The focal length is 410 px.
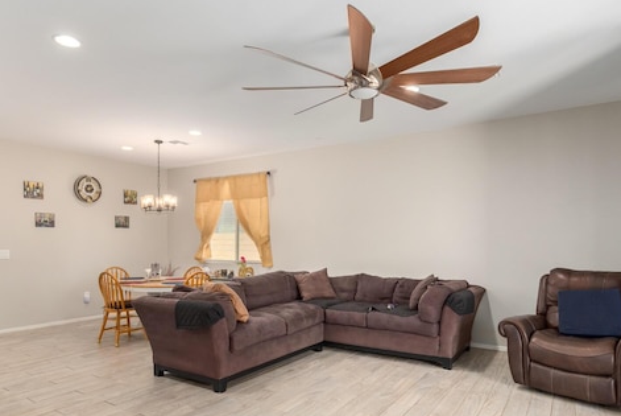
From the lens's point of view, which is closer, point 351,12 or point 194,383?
point 351,12

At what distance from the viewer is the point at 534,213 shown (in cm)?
461

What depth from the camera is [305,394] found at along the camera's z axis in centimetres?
336

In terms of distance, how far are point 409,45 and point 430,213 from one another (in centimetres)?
267

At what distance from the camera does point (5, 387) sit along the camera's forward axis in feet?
11.6

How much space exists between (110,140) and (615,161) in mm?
6173

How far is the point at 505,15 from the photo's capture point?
8.72ft

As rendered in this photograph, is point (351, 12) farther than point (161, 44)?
No

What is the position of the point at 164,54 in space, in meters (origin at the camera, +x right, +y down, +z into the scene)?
(-1.11, -1.15, 3.21)

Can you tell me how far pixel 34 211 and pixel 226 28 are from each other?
4.99 metres

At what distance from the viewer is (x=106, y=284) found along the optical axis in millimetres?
5320

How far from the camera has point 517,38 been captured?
2956 millimetres

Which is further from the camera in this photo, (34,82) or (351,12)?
(34,82)

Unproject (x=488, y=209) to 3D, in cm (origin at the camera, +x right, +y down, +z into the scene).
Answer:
(213, 3, 489)

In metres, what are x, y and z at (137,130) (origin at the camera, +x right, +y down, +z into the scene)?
(-2.19, -0.97, 5.31)

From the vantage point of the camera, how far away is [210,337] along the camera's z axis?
134 inches

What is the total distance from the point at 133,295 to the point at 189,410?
12.7 ft

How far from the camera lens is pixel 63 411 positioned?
3.03 meters

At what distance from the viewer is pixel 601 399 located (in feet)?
9.72

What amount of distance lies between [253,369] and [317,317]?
1105 mm

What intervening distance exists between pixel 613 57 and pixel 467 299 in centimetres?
237

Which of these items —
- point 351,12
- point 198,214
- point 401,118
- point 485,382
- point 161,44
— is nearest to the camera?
point 351,12

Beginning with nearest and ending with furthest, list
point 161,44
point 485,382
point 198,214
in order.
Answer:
point 161,44, point 485,382, point 198,214
